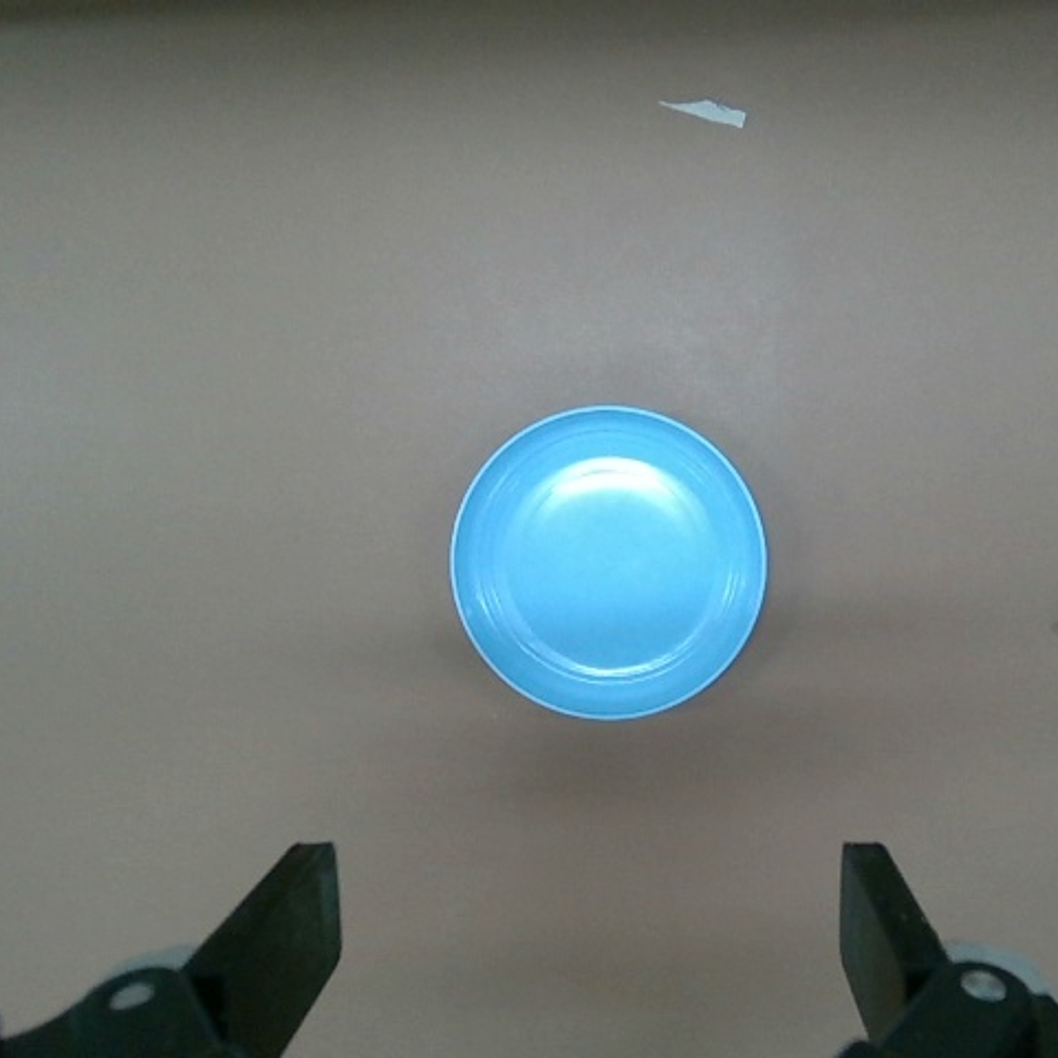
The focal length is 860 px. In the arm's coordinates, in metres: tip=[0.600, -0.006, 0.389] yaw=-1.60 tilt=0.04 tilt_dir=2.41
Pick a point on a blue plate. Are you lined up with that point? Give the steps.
Blue plate: at (607, 530)
Spot straight below the gripper: (645, 564)
Offset right in the image ≈ -0.025 m
Offset up in the image ≈ 0.022 m
Image right, in the arm's axes = (cos(yaw), sin(yaw)) = (cos(-1.60), sin(-1.60)) = (-0.029, -1.000)
Image up, in the arm's axes = (-sin(yaw), cos(yaw)) = (1.000, -0.029)
Move = offset right * image right + offset up * image up = -0.025 * (-0.029, -1.000) + 0.022 * (1.000, -0.029) = (0.023, 0.024) m
Goal = tip + move = (0.600, -0.006) + (0.023, 0.024) = (0.623, 0.018) m
Distance to move = sqrt(0.023^2 + 0.024^2) = 0.033 m
Lined up (within 0.02 m)? 0.033 >= 0.02, so no
